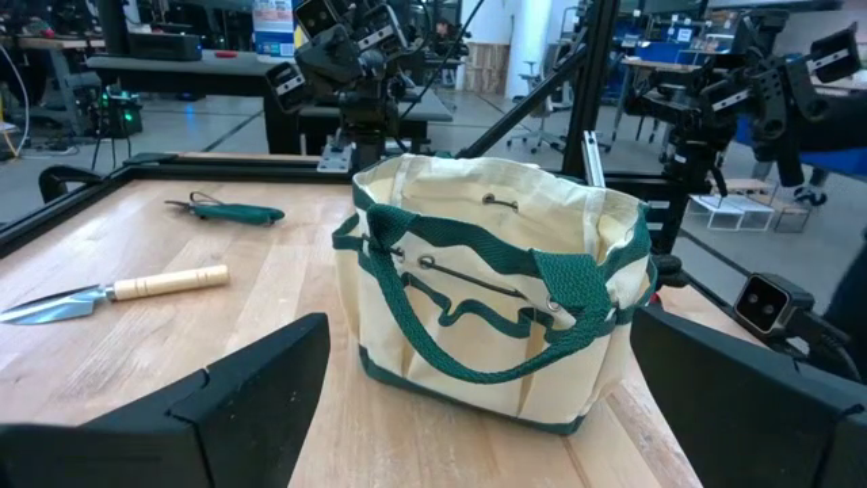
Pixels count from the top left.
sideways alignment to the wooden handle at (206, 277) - 9.1 inches to the left.
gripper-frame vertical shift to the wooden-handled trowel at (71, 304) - 4.6 inches down.
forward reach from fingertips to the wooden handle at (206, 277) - 11.2 inches.
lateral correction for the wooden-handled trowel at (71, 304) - Left.
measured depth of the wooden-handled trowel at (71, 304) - 14.5 inches.
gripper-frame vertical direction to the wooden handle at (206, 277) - Down.
